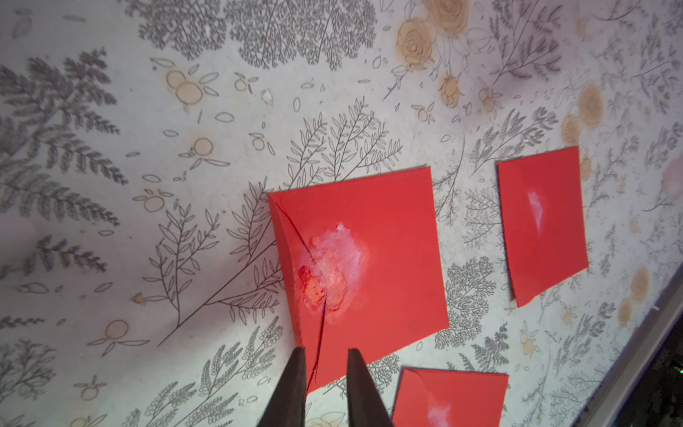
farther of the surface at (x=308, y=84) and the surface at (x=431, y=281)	the surface at (x=431, y=281)
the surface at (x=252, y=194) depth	4.7 inches
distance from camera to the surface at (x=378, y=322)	5.7 inches
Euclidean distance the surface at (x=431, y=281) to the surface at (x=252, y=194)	4.9 inches
